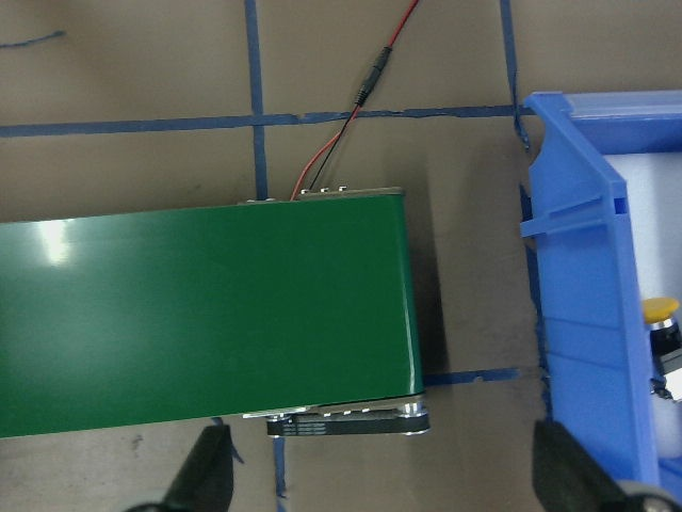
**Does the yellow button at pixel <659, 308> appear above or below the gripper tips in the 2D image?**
Above

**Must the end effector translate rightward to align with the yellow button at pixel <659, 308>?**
Yes

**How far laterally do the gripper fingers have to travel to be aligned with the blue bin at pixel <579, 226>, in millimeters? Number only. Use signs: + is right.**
155

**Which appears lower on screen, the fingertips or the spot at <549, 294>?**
The fingertips

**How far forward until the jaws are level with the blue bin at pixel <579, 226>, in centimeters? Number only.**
20

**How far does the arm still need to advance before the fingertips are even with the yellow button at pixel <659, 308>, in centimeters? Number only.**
24

